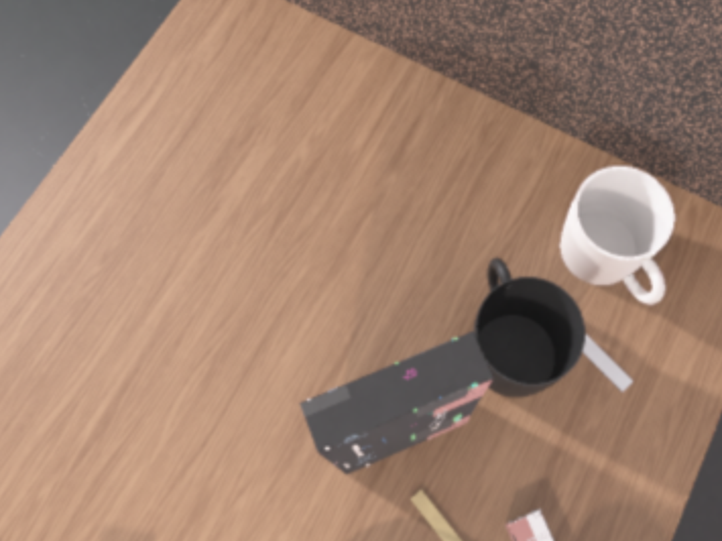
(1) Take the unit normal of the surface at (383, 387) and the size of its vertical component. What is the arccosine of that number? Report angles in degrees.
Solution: About 0°.
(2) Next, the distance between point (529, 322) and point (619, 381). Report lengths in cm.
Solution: About 9.4cm.
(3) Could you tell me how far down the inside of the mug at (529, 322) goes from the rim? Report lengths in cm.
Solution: About 10.3cm.
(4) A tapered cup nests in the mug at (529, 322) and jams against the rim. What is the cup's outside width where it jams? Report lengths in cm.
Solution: About 8.4cm.
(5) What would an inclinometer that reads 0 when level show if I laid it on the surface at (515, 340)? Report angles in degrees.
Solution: About 0°.
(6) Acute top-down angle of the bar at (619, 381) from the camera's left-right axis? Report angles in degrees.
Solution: About 49°.
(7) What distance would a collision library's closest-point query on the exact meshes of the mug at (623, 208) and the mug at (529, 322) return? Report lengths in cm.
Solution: About 4.8cm.
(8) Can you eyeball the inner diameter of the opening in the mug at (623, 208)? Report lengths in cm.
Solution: About 7.9cm.
